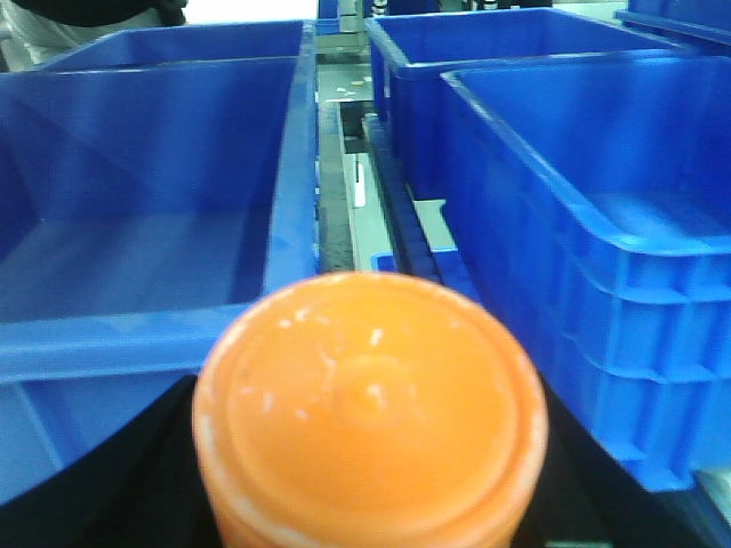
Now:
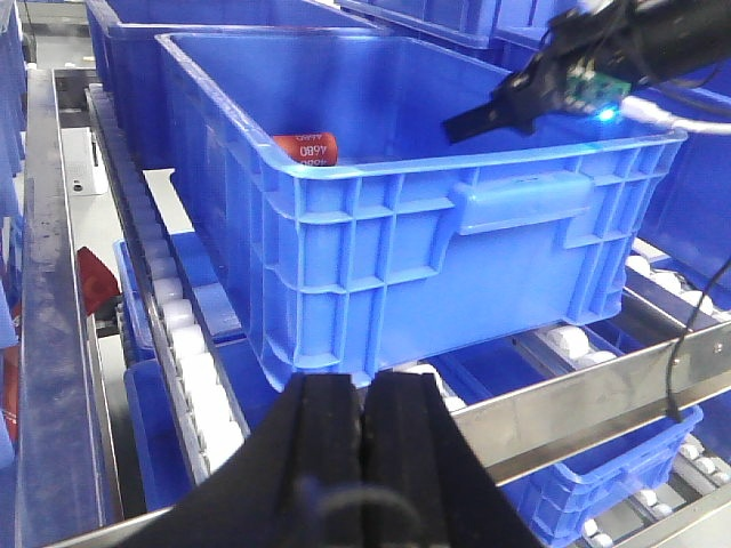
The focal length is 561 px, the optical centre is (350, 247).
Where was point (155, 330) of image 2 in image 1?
hidden
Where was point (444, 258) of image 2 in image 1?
out of view
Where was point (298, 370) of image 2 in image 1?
hidden
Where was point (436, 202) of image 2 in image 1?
out of view
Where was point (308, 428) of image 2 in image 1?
on the gripper
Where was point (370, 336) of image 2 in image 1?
[684, 431]
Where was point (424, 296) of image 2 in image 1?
out of view
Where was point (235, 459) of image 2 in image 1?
on the gripper
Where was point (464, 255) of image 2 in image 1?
out of view
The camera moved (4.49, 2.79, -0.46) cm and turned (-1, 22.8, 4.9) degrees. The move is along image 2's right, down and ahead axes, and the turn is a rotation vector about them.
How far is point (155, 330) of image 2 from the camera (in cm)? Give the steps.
Match in image 1: hidden, so can't triangulate
Estimated depth ≈ 43.0 cm
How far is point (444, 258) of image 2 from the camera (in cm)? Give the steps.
Match in image 1: out of view, so can't triangulate
Estimated depth ≈ 37.2 cm
